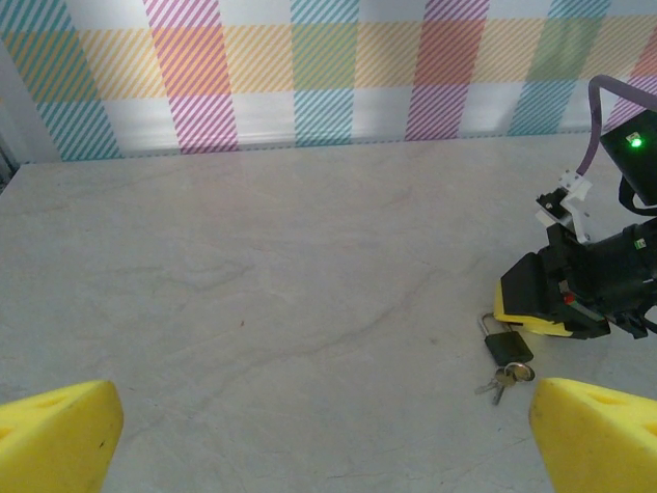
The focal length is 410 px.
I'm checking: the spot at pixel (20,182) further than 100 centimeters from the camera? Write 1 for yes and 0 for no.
0

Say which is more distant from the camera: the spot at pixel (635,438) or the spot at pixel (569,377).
the spot at pixel (569,377)

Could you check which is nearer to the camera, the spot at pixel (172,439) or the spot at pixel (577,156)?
the spot at pixel (172,439)

